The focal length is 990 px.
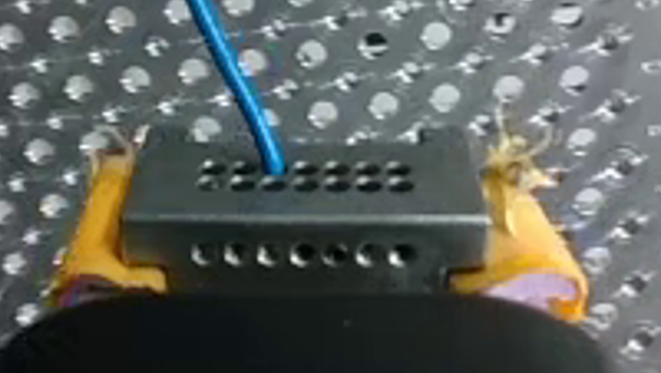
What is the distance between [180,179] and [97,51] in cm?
21.9

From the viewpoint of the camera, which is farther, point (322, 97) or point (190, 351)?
point (322, 97)

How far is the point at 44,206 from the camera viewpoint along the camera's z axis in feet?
1.136

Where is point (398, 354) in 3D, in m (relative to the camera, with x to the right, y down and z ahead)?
(0.006, 0.014, 0.083)

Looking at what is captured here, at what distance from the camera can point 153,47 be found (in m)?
0.322

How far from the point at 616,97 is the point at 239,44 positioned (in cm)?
12.0

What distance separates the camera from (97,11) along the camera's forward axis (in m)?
0.319

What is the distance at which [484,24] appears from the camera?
306mm

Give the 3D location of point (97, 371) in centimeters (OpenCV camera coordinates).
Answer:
(-1.9, 1.5, 8.0)

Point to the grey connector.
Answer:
[299, 209]

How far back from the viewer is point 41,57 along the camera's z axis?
0.327 metres

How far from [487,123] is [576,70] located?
32 mm

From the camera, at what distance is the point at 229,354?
82 mm

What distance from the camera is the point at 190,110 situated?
32.7cm

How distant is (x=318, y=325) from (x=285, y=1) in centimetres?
23.6

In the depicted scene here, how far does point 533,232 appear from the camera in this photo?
4.75 inches

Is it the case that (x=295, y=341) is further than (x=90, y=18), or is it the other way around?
(x=90, y=18)

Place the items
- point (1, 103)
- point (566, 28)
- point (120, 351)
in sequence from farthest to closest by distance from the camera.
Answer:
point (1, 103)
point (566, 28)
point (120, 351)
